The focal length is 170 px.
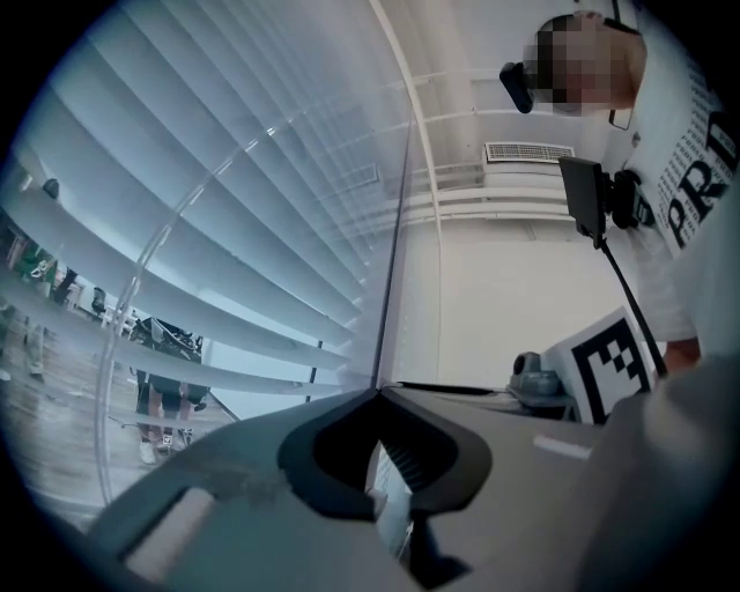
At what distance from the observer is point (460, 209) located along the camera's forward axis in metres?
1.451

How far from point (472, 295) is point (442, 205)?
0.908 m

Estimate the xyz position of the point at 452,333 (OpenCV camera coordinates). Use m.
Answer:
(0.686, 0.312, 1.411)

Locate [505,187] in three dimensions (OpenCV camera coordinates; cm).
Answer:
(127.9, -105.8, 127.4)

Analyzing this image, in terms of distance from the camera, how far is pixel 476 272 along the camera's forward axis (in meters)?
1.569

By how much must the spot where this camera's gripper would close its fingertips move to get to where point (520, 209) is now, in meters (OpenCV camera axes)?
(1.469, -0.931, 1.215)

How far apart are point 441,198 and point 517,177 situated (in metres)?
0.842

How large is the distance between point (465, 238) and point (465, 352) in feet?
3.966

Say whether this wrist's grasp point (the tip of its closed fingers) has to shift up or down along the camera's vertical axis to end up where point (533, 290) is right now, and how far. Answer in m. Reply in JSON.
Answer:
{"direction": "up", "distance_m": 0.117}

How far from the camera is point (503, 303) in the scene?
1377 mm

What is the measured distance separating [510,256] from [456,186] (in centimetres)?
97.3

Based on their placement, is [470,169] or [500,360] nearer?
[500,360]

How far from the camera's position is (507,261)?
151.6cm

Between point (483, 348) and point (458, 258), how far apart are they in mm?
920

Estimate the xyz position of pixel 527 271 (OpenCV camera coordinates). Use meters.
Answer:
(1.561, -0.266, 1.412)

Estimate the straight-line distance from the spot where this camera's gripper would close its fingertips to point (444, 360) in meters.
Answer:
1.447

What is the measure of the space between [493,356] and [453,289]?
0.691 m

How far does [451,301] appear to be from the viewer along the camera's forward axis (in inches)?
59.92

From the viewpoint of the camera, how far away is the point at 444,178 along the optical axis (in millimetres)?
1645

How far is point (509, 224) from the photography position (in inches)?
66.43

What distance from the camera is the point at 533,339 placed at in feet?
3.825

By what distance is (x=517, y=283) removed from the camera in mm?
1402
